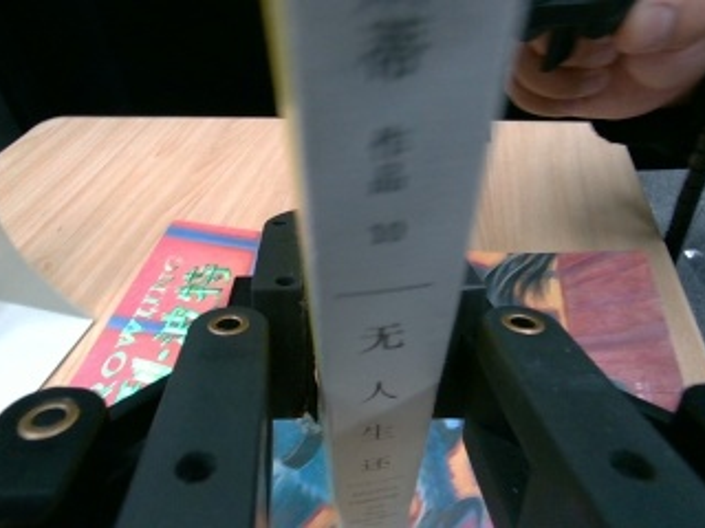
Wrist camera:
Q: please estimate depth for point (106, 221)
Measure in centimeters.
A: 37.6 centimeters.
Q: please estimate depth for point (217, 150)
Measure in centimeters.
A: 44.8 centimeters.
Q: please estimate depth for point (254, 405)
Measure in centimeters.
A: 5.9 centimeters.
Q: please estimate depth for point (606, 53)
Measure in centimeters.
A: 21.2 centimeters.
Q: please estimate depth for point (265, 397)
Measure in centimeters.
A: 6.2 centimeters.
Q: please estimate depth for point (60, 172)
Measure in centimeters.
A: 44.1 centimeters.
